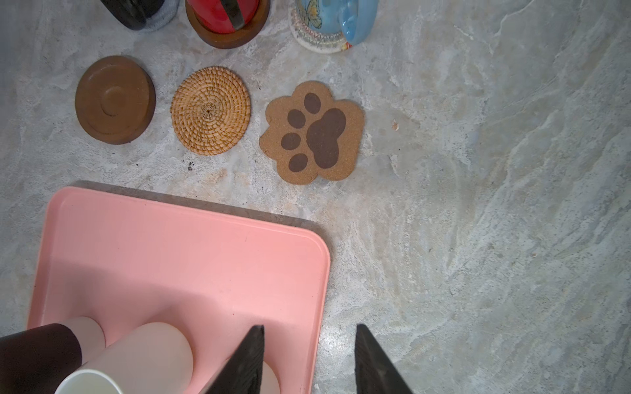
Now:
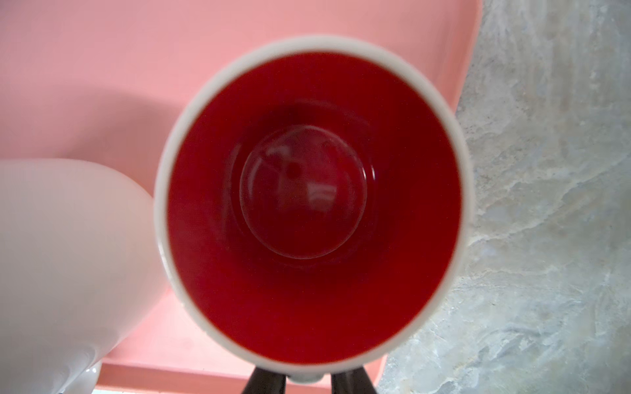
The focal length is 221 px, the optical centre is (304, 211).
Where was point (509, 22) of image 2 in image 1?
[354, 253]
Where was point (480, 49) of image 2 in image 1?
[342, 265]
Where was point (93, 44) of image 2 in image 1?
[172, 271]
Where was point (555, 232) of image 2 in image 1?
[410, 366]
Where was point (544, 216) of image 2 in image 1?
[400, 356]
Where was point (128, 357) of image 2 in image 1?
out of view
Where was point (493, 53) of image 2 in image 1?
[349, 267]
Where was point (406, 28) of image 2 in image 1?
[302, 260]
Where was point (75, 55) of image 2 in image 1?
[164, 276]
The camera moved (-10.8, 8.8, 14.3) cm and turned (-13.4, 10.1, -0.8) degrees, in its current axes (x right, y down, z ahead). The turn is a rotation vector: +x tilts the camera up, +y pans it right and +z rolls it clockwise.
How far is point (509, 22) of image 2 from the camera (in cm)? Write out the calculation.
Match in image 1: (354, 253)
Lens distortion: small, but non-square pixels can throw off triangulation
Estimated depth ≈ 13.0 cm
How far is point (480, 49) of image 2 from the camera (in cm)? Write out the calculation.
Match in image 1: (342, 265)
Lens distortion: small, but non-square pixels can throw off triangulation
Estimated depth ≈ 13.2 cm
